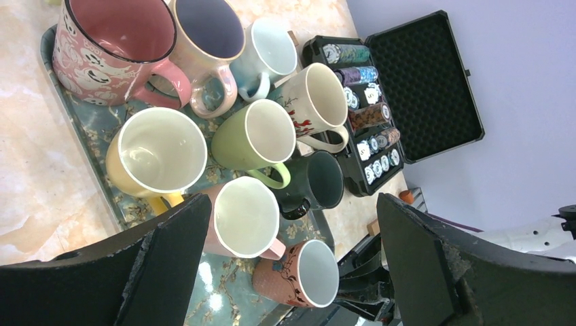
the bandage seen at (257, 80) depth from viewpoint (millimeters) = can't see any bandage
point (410, 31) camera depth (millimeters) = 713
